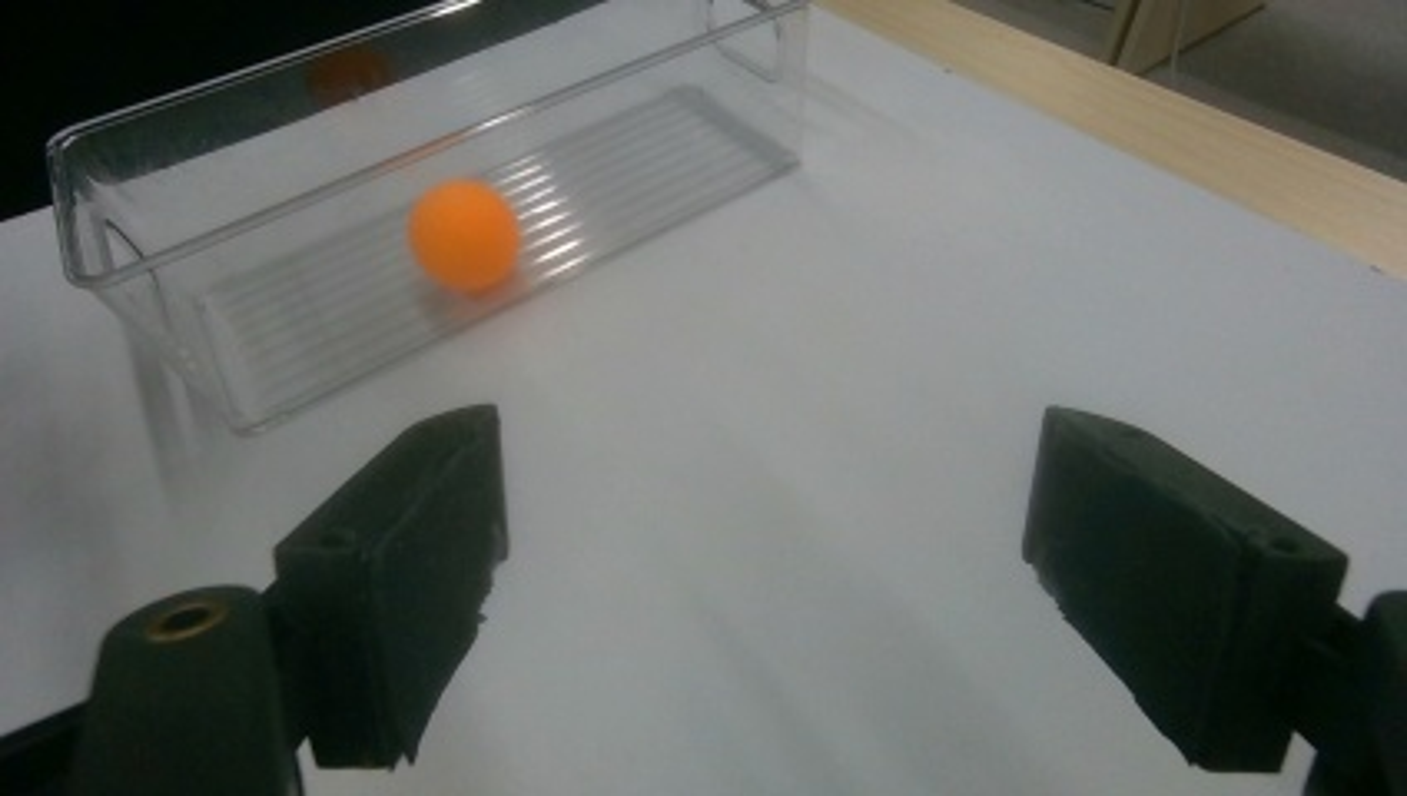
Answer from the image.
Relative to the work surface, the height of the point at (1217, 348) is zero inches.
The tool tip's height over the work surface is four inches.
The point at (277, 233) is three inches above the work surface.
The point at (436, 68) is two inches above the work surface.
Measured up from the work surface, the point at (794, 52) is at two inches.
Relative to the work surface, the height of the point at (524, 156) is two inches.
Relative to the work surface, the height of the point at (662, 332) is zero inches.
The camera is eight inches above the work surface.
